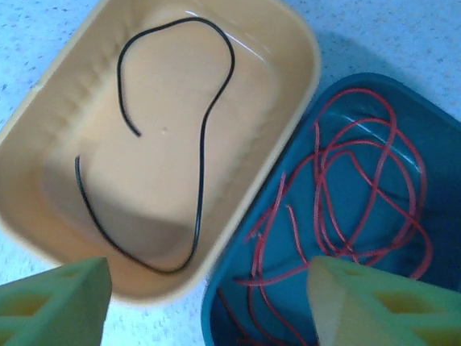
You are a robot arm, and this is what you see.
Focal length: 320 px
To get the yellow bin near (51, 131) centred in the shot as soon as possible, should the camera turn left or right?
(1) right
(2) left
2
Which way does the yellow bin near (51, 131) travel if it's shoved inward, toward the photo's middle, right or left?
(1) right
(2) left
1
